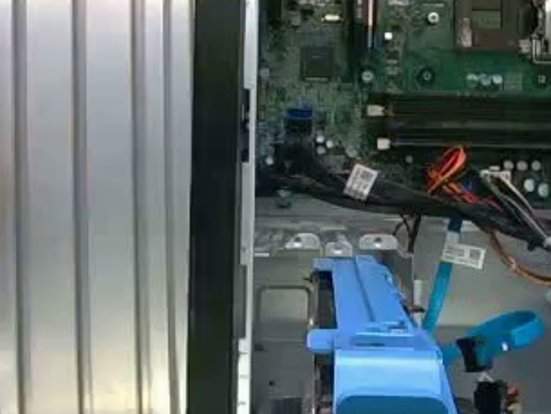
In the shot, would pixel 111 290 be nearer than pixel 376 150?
No

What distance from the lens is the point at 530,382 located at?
47.9 cm

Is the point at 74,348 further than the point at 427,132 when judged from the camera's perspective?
Yes

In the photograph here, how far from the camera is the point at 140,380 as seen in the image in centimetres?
49.4

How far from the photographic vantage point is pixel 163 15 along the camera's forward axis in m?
0.480

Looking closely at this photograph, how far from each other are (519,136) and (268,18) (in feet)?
0.580

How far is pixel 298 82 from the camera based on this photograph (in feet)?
1.505

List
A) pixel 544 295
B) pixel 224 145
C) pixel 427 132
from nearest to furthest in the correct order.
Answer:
1. pixel 224 145
2. pixel 427 132
3. pixel 544 295

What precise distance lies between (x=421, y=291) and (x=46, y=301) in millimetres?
250

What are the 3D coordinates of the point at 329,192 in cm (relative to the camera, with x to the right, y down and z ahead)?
(3.1, -0.8, 40.4)

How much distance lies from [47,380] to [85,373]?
0.085ft

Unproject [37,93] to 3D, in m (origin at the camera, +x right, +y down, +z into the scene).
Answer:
(-0.159, -0.077, 0.486)

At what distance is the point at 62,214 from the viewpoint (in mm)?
489

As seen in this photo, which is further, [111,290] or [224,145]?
[111,290]

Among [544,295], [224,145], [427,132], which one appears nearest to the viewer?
[224,145]

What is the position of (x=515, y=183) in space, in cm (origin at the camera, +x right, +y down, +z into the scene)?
(15.5, -1.5, 45.2)

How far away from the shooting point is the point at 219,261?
12.12 inches

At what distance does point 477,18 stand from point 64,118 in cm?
28.1

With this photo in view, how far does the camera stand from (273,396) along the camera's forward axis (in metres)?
0.481

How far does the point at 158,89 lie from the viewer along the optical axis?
18.95 inches

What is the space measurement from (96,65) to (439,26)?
0.229 meters

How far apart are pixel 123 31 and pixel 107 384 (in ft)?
0.773

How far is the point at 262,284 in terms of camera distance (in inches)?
18.93
